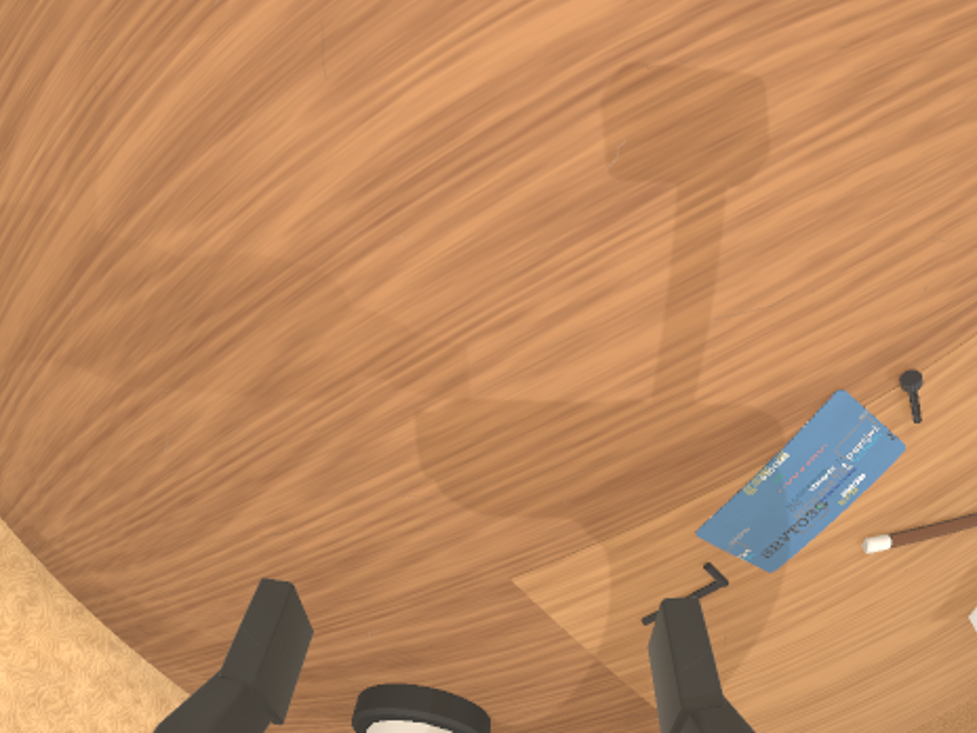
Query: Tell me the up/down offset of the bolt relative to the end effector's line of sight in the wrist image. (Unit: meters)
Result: Nudge it 0.019 metres up.
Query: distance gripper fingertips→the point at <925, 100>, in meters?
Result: It measures 0.205 metres.
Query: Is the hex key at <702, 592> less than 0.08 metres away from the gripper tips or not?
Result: No.
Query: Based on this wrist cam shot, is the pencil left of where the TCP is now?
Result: No.
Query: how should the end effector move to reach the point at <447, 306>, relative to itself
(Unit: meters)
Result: The move is 0.015 metres to the left, 0.040 metres up and 0.091 metres forward.
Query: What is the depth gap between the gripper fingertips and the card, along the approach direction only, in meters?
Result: About 0.085 metres.
